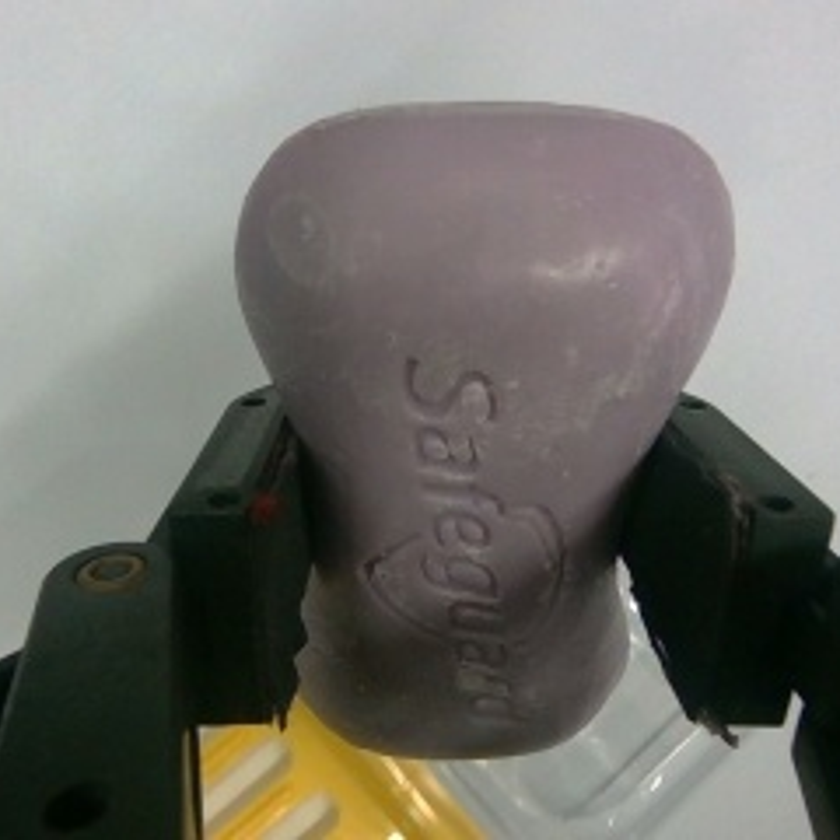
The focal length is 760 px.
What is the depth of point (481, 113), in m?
0.075
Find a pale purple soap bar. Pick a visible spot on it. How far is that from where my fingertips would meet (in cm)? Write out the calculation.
Where the fingertips would meet: at (460, 470), depth ~ 11.4 cm
Pale purple soap bar: at (484, 243), depth ~ 6.8 cm
Forward = object depth - fingertip depth = 6.8 - 11.4 = -4.6 cm
Right of the fingertips ~ -0.2 cm
Down from the fingertips ~ -2.3 cm
Distance = sqrt(forward**2 + right**2 + down**2) = sqrt((-4.6)**2 + (-0.2)**2 + (-2.3)**2) = 5.1 cm
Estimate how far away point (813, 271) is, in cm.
19.8
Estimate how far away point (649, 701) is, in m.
0.193
